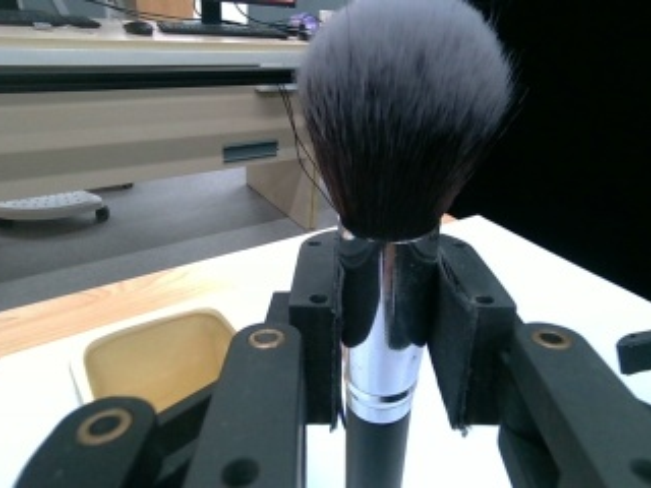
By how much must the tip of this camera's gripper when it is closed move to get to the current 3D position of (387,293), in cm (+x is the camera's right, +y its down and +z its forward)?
(-0.1, 0.2, -2.6)

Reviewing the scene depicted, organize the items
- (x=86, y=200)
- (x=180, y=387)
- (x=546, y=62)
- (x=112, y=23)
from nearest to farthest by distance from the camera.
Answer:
(x=180, y=387)
(x=546, y=62)
(x=112, y=23)
(x=86, y=200)

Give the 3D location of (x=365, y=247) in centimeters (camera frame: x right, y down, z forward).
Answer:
(0.8, 0.1, 8.5)

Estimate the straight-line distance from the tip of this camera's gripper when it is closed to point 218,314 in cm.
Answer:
16.2

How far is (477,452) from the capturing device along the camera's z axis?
30.9cm

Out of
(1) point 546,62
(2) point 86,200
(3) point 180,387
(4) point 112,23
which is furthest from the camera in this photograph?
(2) point 86,200

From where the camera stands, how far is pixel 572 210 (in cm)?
122.6

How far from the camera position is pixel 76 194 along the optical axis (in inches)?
68.59

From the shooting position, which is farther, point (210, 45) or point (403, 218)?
point (210, 45)

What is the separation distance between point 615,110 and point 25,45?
4.676 ft

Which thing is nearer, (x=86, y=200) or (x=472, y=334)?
(x=472, y=334)

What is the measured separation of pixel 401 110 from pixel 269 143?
1595 mm

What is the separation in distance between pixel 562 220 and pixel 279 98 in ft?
3.253

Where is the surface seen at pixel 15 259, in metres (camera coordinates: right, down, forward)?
(-1.062, 0.053, 1.535)

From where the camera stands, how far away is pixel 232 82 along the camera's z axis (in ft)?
3.646

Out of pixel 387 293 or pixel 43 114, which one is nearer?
pixel 387 293

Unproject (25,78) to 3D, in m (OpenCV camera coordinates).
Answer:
(-0.588, -0.326, 0.878)

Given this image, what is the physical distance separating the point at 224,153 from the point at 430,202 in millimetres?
1541

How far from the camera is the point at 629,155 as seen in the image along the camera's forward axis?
1057 mm

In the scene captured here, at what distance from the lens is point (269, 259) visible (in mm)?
538

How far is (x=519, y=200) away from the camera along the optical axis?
1369mm

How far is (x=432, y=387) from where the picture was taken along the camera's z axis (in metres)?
0.361

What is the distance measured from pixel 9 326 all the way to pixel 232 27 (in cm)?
143.9

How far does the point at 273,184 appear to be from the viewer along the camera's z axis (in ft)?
6.617

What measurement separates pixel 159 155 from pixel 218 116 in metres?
0.227

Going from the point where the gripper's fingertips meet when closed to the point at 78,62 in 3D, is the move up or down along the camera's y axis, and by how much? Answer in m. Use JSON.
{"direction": "up", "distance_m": 0.459}

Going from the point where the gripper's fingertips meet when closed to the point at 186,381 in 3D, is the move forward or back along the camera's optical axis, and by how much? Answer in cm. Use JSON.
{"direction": "forward", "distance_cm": 15.7}
